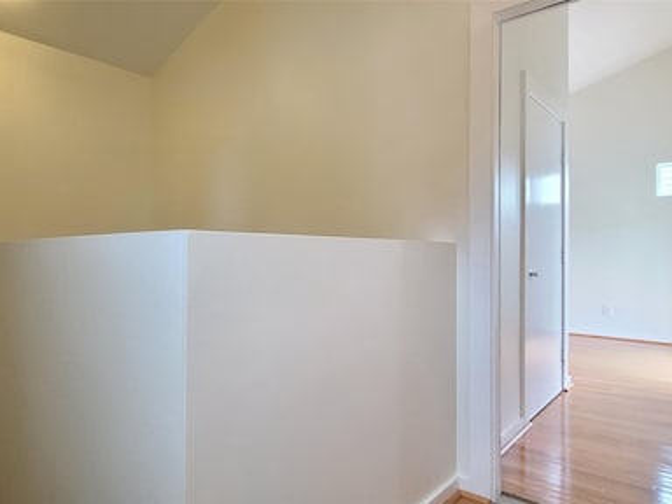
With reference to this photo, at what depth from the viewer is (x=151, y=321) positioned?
3.59 ft

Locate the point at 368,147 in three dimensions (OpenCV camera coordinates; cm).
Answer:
(14, -49, 225)

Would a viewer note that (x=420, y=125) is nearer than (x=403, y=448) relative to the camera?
No

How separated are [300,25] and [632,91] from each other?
4448 mm

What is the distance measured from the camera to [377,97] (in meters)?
2.22

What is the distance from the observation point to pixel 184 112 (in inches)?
113

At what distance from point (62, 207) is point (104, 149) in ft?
1.45

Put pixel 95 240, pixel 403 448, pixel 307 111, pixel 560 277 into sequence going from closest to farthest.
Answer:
1. pixel 95 240
2. pixel 403 448
3. pixel 307 111
4. pixel 560 277

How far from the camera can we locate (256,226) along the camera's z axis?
260 centimetres

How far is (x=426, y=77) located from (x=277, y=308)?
1.36 m

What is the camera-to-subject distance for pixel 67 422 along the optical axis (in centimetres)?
135

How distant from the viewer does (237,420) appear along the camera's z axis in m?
1.14

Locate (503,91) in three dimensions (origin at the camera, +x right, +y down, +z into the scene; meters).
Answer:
(0.74, -0.73, 2.23)

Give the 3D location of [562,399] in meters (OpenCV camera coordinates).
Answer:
(1.49, 0.98, 3.32)

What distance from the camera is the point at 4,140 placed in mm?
2234

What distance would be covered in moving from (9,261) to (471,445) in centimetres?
197

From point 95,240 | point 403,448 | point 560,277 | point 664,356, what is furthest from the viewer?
point 664,356

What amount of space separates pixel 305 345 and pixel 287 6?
1.94 meters

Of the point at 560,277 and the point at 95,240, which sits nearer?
the point at 95,240

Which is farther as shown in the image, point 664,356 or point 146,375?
point 664,356

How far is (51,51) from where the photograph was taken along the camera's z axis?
2.42 metres

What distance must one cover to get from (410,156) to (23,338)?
66.2 inches

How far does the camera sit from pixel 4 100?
223 cm
